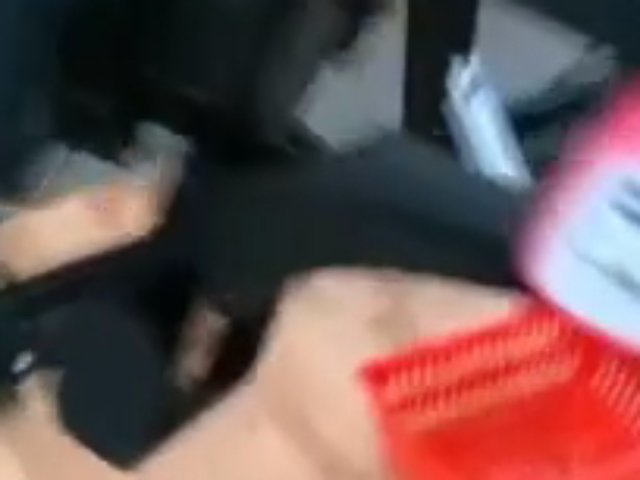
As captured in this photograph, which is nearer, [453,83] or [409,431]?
[409,431]

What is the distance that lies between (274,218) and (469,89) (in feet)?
1.706

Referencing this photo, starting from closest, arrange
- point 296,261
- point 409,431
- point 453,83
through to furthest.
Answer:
point 296,261, point 409,431, point 453,83

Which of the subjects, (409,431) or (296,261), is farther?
(409,431)

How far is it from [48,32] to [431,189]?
0.263 ft

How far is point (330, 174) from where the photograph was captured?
0.191 metres

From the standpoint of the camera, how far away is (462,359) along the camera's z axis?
0.575 m

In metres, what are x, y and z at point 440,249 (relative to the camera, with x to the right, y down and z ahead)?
(0.021, 0.002, 0.191)

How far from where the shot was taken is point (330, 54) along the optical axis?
0.646ft

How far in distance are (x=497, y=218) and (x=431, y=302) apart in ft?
1.599

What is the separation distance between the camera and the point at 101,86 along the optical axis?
0.164 meters

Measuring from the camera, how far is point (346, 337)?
2.112 feet

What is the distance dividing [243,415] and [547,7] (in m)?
0.448

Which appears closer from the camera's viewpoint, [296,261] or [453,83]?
[296,261]

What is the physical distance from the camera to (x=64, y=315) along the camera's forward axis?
627 mm

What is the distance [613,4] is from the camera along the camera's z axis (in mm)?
164

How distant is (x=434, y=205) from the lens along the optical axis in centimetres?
19.0

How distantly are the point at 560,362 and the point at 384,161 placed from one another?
0.432 meters

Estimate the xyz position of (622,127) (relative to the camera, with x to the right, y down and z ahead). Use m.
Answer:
(0.040, -0.015, 0.152)

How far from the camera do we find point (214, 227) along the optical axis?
195mm

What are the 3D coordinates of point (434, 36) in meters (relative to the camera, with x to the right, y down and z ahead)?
(0.067, -0.127, 0.687)

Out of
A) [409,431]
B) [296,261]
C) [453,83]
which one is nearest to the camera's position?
[296,261]
